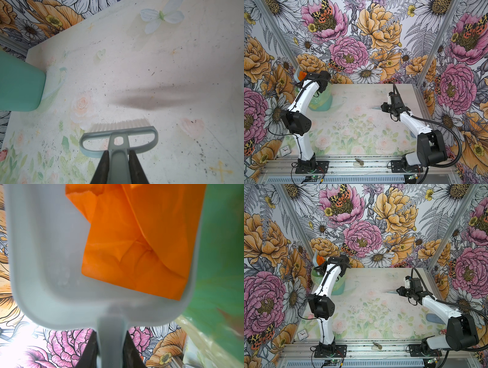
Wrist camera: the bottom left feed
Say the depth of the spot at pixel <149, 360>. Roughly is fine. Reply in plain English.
The range from the camera to the spot at pixel <149, 360> is 45 centimeters.
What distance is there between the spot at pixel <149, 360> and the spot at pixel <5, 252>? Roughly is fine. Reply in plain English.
The distance from the spot at pixel <149, 360> to the spot at pixel <5, 252> is 59 centimeters.
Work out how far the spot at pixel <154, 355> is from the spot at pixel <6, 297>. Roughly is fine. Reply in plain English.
The straight-line distance between the spot at pixel <154, 355> and the spot at pixel <6, 297> is 54 centimeters.
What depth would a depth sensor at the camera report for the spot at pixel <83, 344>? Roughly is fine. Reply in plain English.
Looking through the camera, the spot at pixel <83, 344> is about 33 centimeters away.
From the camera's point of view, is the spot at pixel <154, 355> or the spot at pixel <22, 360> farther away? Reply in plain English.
In this photo, of the spot at pixel <22, 360> and the spot at pixel <154, 355>, the more distant one is the spot at pixel <154, 355>.
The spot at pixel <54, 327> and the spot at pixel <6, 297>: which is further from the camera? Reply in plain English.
Measured from the camera, the farther of the spot at pixel <54, 327> and the spot at pixel <6, 297> is the spot at pixel <6, 297>.
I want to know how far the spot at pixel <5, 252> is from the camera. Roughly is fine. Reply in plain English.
The spot at pixel <5, 252> sits 22 centimeters from the camera.
